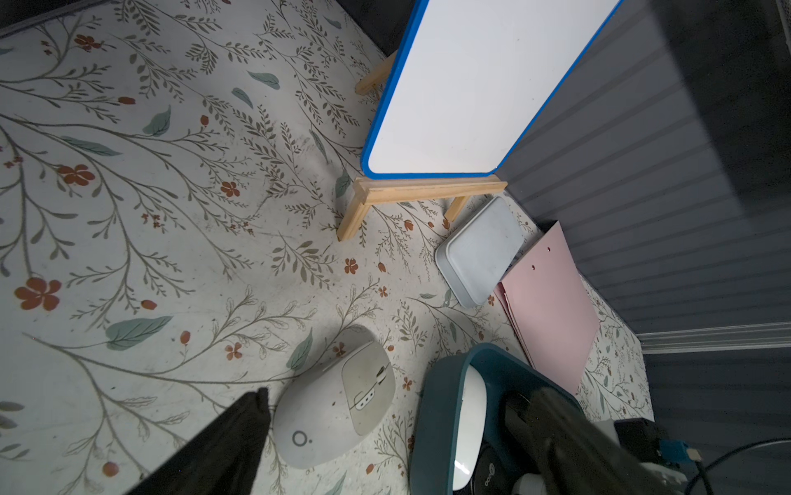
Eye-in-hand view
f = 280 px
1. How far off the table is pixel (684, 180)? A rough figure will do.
22 centimeters
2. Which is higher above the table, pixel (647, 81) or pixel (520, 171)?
pixel (647, 81)
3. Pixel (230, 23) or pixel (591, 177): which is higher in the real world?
pixel (591, 177)
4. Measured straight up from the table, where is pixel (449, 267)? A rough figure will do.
2 centimeters
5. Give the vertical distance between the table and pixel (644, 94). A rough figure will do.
23 centimeters
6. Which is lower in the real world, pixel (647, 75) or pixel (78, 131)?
pixel (78, 131)
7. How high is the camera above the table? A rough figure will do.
25 centimeters
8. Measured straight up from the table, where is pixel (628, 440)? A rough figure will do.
14 centimeters
